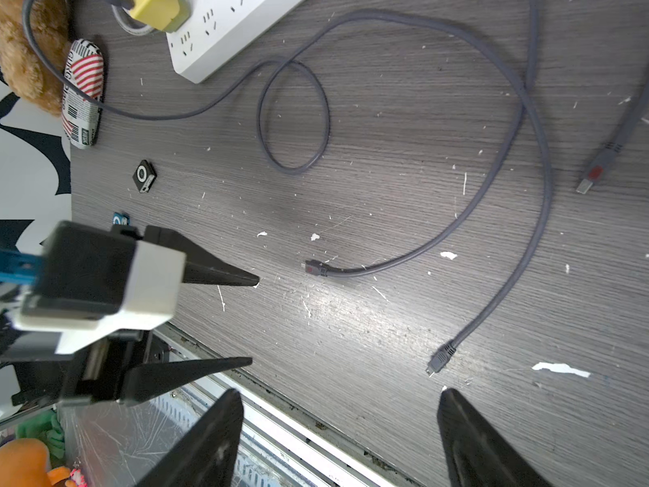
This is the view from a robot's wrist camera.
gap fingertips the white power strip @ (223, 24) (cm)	35.7
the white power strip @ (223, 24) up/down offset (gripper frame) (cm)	up 15.5
